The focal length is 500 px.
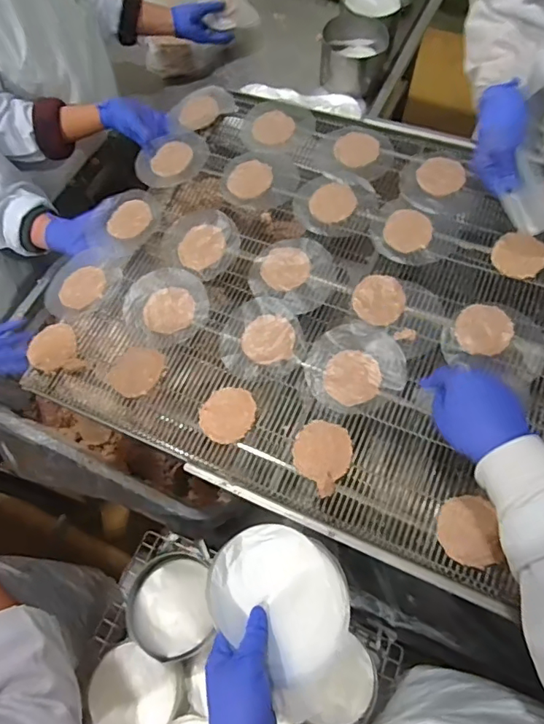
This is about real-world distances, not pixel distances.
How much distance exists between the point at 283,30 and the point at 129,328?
3.375ft

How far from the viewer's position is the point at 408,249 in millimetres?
713

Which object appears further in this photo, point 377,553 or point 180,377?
point 180,377

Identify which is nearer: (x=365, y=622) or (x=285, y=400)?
(x=285, y=400)

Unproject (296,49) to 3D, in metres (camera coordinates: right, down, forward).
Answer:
(0.063, -0.803, 1.284)

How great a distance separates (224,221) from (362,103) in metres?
0.627

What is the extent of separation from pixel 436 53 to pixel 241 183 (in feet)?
5.487

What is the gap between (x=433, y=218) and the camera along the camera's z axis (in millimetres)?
725

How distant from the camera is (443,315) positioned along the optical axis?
0.664 metres

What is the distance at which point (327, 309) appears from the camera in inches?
26.99

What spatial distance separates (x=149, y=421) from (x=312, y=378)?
220 mm

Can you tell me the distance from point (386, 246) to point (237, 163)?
11.24 inches

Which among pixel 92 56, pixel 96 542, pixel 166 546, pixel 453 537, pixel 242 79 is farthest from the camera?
pixel 96 542

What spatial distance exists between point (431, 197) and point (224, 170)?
1.073 feet

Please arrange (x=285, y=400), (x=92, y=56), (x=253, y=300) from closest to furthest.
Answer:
(x=285, y=400) → (x=253, y=300) → (x=92, y=56)

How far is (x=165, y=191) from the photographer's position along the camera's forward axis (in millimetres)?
811

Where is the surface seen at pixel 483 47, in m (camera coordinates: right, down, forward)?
(0.307, -0.457, 0.725)

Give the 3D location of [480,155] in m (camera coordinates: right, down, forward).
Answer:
(0.293, -0.291, 0.703)

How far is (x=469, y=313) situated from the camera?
651mm

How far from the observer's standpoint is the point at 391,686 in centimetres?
76.8

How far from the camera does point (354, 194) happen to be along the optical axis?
2.479ft

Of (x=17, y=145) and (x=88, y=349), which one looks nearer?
(x=88, y=349)

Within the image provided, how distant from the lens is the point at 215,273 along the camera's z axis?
73.0 centimetres
